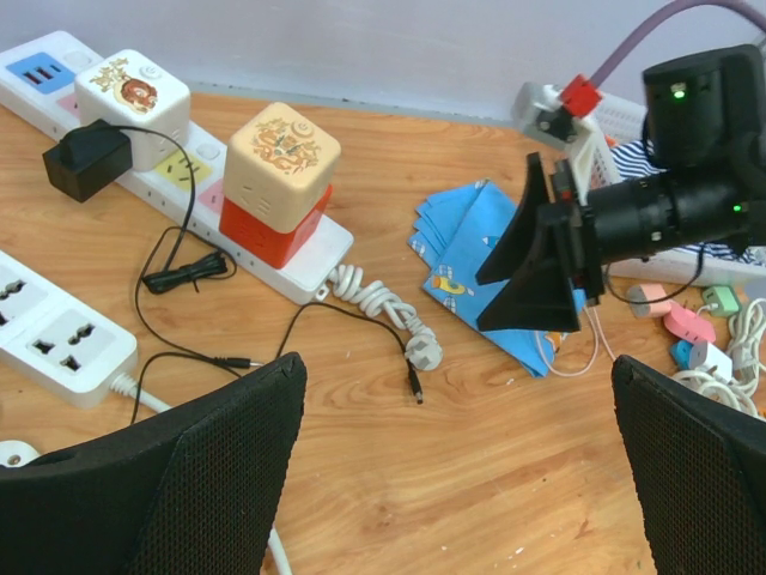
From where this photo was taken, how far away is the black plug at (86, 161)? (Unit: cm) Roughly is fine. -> Approximately 35 cm.
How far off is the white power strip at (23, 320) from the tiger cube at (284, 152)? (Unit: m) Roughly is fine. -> Approximately 0.19 m.
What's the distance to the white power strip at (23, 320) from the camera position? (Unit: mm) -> Approximately 318 mm.
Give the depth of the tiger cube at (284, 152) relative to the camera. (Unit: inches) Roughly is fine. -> Approximately 13 in.
